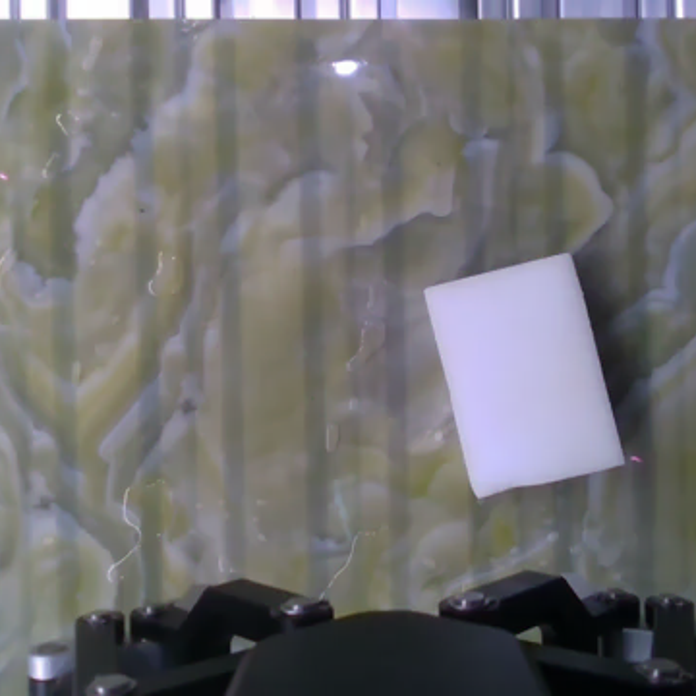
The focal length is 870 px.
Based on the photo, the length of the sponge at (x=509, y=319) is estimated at 0.10 m.
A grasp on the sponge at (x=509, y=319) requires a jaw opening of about 0.07 m.
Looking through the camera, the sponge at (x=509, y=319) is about 0.38 m away.
